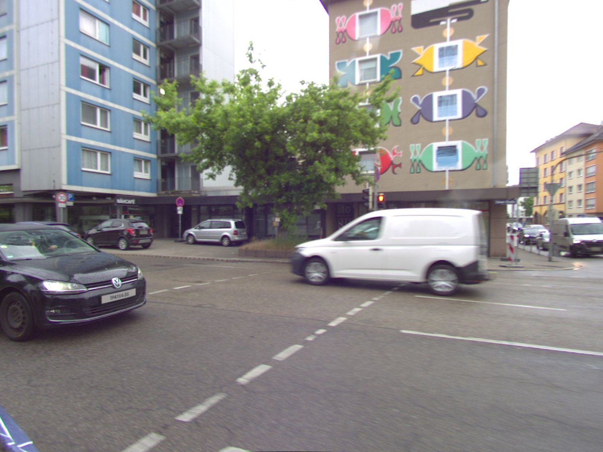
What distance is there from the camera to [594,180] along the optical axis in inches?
2537

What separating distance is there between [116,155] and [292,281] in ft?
68.6

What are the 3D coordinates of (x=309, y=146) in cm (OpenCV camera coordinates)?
(34, -332, 1620)

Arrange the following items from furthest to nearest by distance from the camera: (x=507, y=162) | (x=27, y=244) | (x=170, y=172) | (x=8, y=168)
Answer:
(x=170, y=172)
(x=8, y=168)
(x=507, y=162)
(x=27, y=244)

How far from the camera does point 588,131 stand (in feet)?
250

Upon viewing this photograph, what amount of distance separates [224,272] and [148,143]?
2032 centimetres

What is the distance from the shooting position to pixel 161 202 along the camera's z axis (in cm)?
2617

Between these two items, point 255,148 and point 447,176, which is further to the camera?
point 447,176

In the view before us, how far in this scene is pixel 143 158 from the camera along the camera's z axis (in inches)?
1075

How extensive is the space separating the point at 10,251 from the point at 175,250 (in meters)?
15.2

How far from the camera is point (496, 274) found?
723 cm

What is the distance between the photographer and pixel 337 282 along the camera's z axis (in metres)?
9.39

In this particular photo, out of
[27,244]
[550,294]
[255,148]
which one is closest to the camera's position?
[27,244]

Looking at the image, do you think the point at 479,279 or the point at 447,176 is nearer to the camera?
the point at 479,279

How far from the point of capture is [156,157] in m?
28.5

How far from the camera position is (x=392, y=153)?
2281 cm

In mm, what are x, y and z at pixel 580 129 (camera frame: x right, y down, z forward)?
(56754, -19041, 77807)

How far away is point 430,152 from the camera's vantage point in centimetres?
2199

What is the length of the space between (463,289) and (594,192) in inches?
2897

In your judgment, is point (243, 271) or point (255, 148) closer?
point (243, 271)

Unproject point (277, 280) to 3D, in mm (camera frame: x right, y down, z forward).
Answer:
(-606, 1347, 9473)

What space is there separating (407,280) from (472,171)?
15.7 metres

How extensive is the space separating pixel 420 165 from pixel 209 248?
43.8ft
